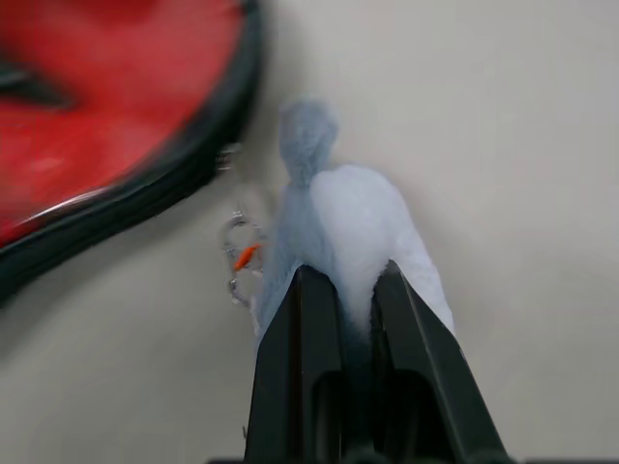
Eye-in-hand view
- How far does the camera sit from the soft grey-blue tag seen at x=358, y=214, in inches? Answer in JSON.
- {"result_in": 3.1}
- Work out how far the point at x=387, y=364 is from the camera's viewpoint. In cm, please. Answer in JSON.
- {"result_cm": 6.1}
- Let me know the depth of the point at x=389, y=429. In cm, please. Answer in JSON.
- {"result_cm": 6.4}
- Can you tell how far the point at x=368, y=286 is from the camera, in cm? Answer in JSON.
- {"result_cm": 7.2}
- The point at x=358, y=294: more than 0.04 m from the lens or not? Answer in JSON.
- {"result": true}
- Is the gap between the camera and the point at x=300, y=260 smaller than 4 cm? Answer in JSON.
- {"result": false}
